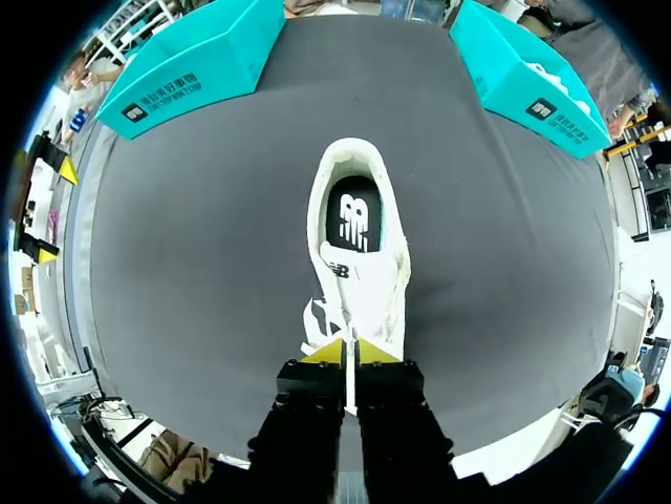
pixel (232,303) distance from lens - 10.0in
nearer to lens (pixel (480,170) / pixel (352,197)) - Pixel (352,197)
pixel (448,417) distance from lens - 10.3in
pixel (425,393) distance from lens - 10.3in
